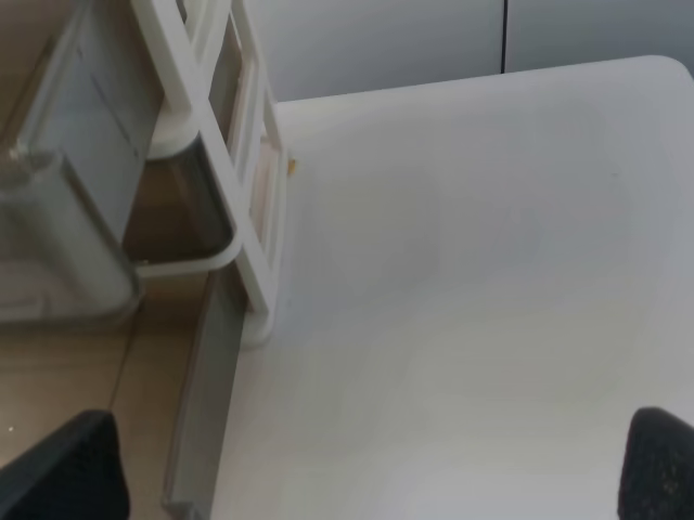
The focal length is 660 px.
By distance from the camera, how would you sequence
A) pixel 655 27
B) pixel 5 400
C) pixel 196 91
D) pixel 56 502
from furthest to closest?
1. pixel 655 27
2. pixel 5 400
3. pixel 196 91
4. pixel 56 502

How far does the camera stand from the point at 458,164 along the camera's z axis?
1.845ft

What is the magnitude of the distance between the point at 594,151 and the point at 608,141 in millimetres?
17

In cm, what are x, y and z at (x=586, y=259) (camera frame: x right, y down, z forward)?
(17.5, -0.1, 49.1)

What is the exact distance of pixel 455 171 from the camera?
557mm

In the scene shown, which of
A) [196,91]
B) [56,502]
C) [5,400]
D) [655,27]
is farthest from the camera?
[655,27]

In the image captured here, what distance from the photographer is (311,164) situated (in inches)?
22.90

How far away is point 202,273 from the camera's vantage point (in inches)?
17.27

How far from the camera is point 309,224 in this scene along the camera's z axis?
1.772 feet

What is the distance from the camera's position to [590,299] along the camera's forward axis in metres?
0.47

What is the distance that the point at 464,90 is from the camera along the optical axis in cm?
61.8

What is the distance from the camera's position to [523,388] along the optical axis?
436 millimetres

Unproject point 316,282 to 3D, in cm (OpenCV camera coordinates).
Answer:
(-2.6, 1.6, 50.5)

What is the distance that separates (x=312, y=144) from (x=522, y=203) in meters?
0.19

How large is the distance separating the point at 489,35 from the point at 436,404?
0.40 m

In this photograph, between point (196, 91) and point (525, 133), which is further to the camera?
point (525, 133)

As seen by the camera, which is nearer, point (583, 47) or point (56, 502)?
point (56, 502)

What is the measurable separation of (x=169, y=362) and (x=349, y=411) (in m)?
0.13

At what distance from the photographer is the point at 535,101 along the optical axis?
598 mm

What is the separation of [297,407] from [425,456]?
91 mm

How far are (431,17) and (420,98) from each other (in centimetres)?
9.5

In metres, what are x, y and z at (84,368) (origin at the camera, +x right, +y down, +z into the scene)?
(-0.186, 0.076, 0.467)

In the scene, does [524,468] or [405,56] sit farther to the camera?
[405,56]
